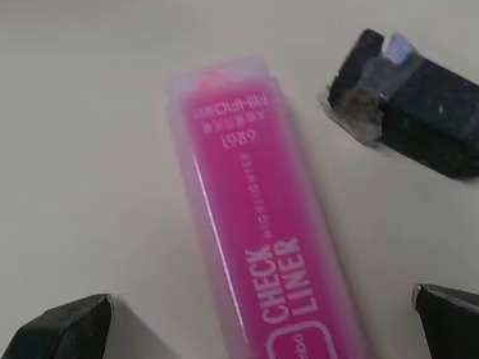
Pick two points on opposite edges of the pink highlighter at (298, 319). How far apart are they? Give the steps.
True size ≈ 2.5 cm
Edges: (227, 341), (350, 304)
Apparent size = sqrt((350 - 227)^2 + (341 - 304)^2) = 128 px
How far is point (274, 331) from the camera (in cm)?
9.4
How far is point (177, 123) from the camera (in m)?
0.11
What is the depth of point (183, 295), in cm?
10.7
